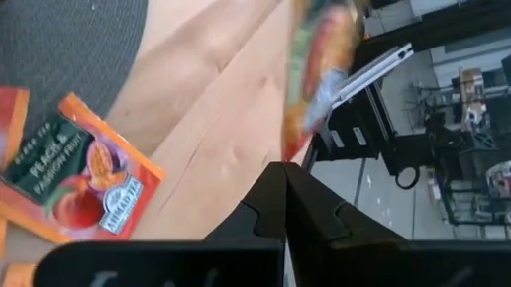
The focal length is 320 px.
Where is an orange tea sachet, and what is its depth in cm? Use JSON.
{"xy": [72, 191], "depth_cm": 16.4}
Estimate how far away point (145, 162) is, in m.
0.202
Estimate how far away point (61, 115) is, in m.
0.166
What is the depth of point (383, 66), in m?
0.477
